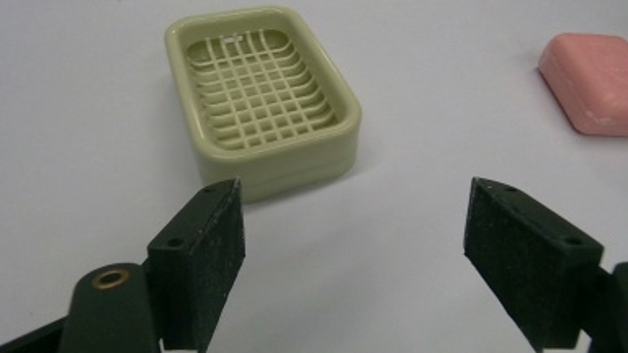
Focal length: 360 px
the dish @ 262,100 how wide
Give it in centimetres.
Close to 8.3 cm.
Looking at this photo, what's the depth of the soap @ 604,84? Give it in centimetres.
Close to 21.4 cm.
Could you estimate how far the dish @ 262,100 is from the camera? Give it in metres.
It's roughly 0.201 m from the lens.
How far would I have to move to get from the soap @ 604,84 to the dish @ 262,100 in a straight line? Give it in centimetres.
Somewhere around 20.6 cm.
